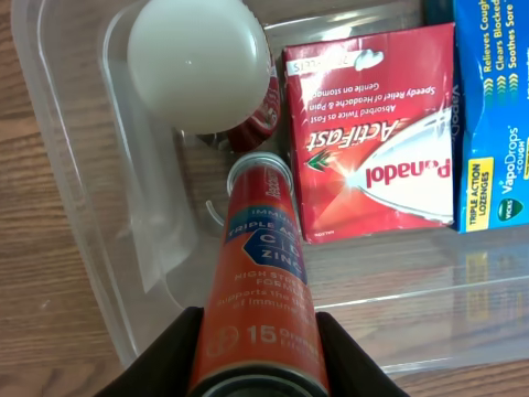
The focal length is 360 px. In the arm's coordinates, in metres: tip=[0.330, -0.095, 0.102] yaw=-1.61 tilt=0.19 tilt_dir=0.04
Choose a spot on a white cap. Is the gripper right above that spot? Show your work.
White cap: pixel (200, 58)
Where the gripper would land: (257, 207)
Error right in the picture ≈ -0.011 m
Error up in the picture ≈ 0.066 m
Picture right, in the arm's axes = (cos(yaw), sin(yaw)) = (cos(-1.61), sin(-1.61)) = (-0.039, -0.999)
Picture up, in the arm's axes = (-sin(yaw), cos(yaw)) = (0.999, -0.039)
Move = error right × picture right + error up × picture up = -0.011 × (-0.039, -0.999) + 0.066 × (0.999, -0.039) = (0.066, 0.008) m
New position = tip + move = (0.330, -0.095) + (0.066, 0.008) = (0.396, -0.087) m
Length of the move = √(0.066² + 0.008²) = 0.066 m
Lined up (within 0.02 m)? 0.066 ≥ 0.02, so no
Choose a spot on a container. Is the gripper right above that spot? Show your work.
Container: pixel (446, 299)
Where the gripper would land: (257, 207)
Error right in the picture ≈ 0.116 m
Error up in the picture ≈ -0.057 m
Picture right, in the arm's axes = (cos(yaw), sin(yaw)) = (cos(-1.61), sin(-1.61)) = (-0.039, -0.999)
Picture up, in the arm's axes = (-sin(yaw), cos(yaw)) = (0.999, -0.039)
Move = error right × picture right + error up × picture up = 0.116 × (-0.039, -0.999) + (-0.057) × (0.999, -0.039) = (-0.061, -0.114) m
New position = tip + move = (0.330, -0.095) + (-0.061, -0.114) = (0.269, -0.209) m
Length of the move = √((-0.061)² + (-0.114)²) = 0.129 m
Lined up (within 0.02 m)? 0.129 ≥ 0.02, so no
